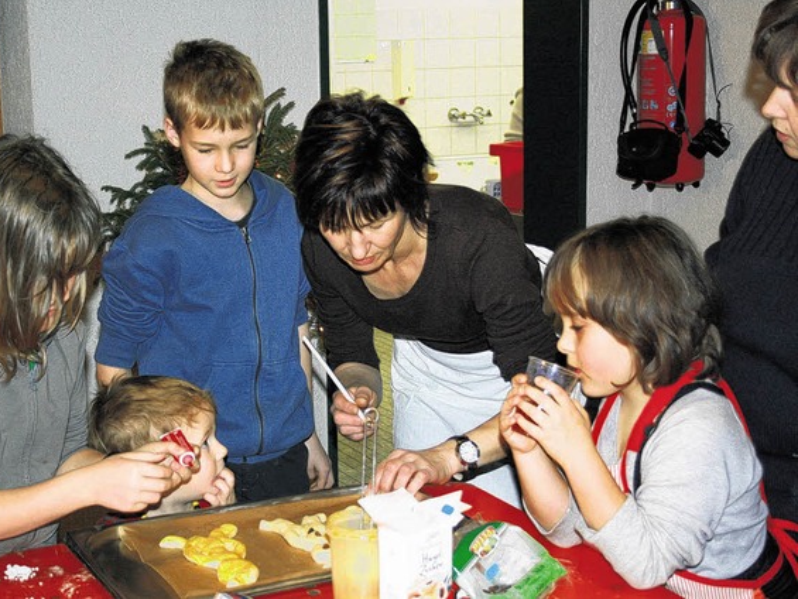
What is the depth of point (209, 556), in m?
1.796
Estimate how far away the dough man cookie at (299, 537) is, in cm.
187.7
